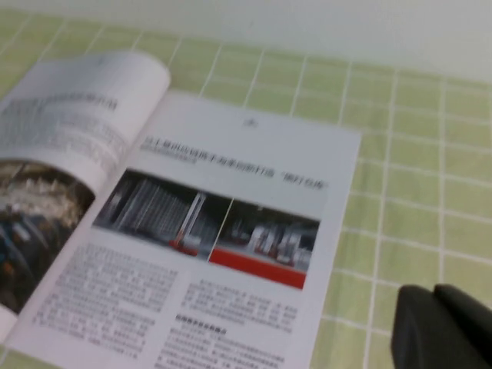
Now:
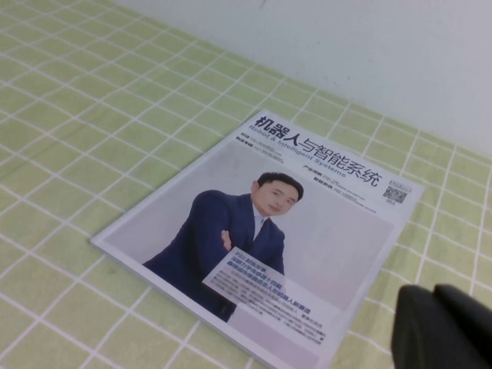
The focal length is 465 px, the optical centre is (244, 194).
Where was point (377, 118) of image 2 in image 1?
[299, 61]
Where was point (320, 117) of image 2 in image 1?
[231, 81]
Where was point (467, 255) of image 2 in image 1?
[428, 217]
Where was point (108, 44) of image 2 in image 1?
out of view
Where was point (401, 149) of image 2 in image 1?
[334, 95]
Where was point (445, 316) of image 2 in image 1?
on the gripper
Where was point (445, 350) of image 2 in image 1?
on the gripper
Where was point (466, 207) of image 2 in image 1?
[419, 150]
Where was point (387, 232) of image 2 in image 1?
[331, 218]
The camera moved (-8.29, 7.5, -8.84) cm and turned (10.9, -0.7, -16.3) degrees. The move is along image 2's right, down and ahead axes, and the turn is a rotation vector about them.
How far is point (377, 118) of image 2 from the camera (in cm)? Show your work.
Match in image 1: (299, 61)
Lens distortion: small
Corrected for the turn = (299, 61) rotated by (-10.9, 0.7, 16.3) degrees = (325, 172)
Parallax in y = 172 − 118 = 54 px
Pixels from centre = 172 − 194 = -22 px
Depth = (focal length × move down − pixels from centre × move ahead) / parallax = (465 × 7.5 − (-22) × (-8.84)) / 54 = (3487.5 − 194.48) / 54 = 3293.02 / 54 = 61.0 cm
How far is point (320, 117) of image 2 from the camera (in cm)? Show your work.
Match in image 1: (231, 81)
Lens distortion: small
Corrected for the turn = (231, 81) rotated by (-10.9, 0.7, 16.3) degrees = (256, 172)
Parallax in x = 256 − 320 = -64 px
Pixels from centre = 256 − 244 = 12 px
Depth = (focal length × move right − pixels from centre × move ahead) / parallax = (465 × (-8.29) − 12 × (-8.84)) / (-64) = (-3854.85 − (-106.08)) / (-64) = -3748.77 / (-64) = 58.6 cm
